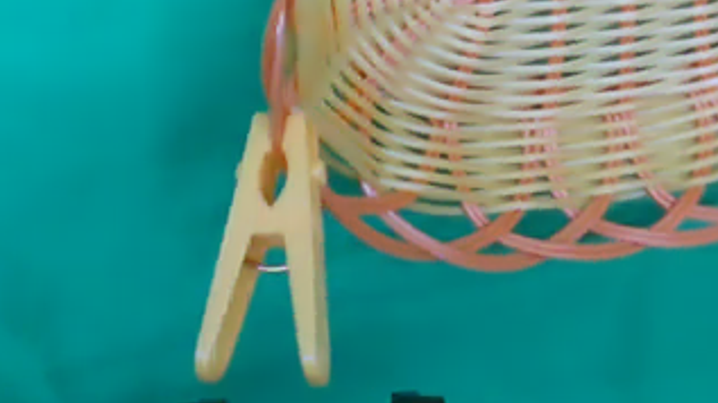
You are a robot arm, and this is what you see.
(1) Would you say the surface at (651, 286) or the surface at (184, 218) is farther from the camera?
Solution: The surface at (651, 286).
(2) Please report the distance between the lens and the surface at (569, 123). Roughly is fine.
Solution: 0.28 m.
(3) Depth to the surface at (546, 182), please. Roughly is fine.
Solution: 0.28 m.
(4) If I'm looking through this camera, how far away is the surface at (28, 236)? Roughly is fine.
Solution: 0.27 m.
